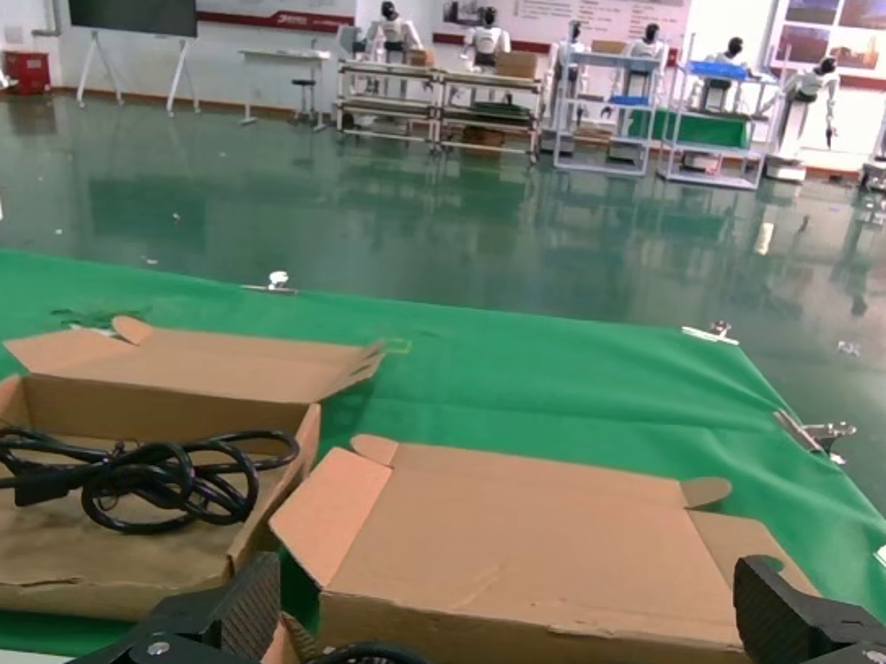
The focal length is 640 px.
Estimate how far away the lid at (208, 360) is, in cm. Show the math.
Physical size ≈ 31.2 cm
Edge pixels: (19, 340), (367, 377)
Apparent size = √((367 − 19)² + (377 − 340)²) = 350 px
Depth = focal length × physical size ÷ apparent size = 640 × 31.2 ÷ 350 = 57.1 cm
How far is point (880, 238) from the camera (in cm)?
506.5
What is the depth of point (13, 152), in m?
4.779
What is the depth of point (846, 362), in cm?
298.5
